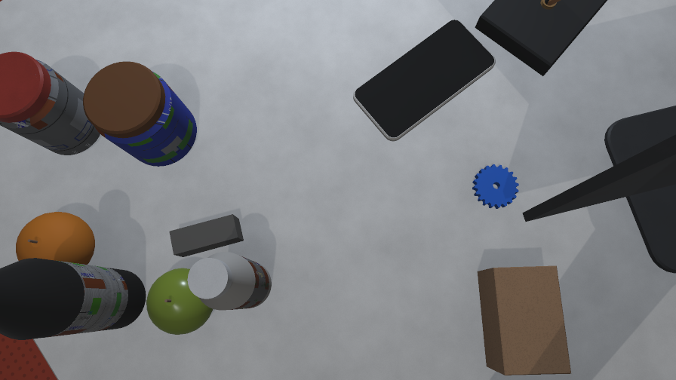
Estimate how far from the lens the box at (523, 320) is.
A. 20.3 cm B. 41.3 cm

B.

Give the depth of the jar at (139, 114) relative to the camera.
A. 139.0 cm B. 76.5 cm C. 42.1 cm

C.

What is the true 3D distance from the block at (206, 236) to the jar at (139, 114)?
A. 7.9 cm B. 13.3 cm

B.

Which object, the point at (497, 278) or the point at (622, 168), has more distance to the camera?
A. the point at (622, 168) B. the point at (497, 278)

B.

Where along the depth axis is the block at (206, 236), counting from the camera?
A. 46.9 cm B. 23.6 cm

A.

